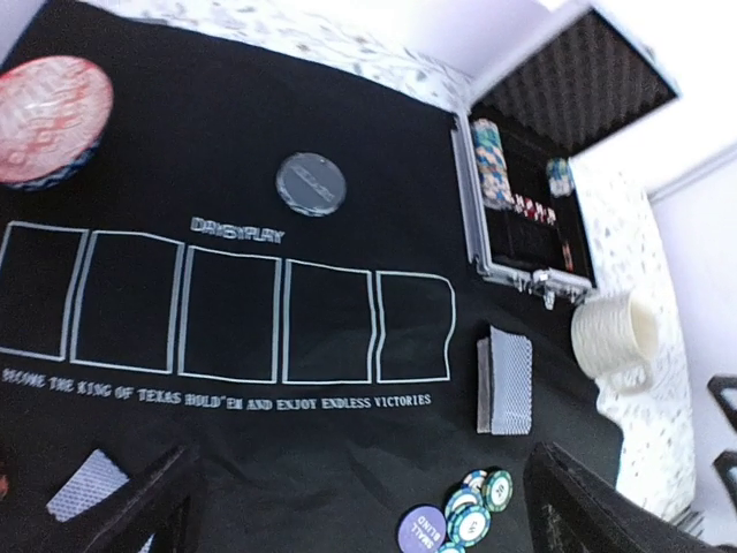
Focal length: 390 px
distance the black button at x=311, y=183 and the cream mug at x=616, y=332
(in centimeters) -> 35.8 centimeters
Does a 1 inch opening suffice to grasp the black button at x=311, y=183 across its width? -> no
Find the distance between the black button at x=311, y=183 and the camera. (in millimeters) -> 333 millimeters
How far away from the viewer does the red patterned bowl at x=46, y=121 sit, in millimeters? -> 199 millimeters
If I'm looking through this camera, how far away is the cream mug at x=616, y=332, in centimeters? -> 37.2 centimeters
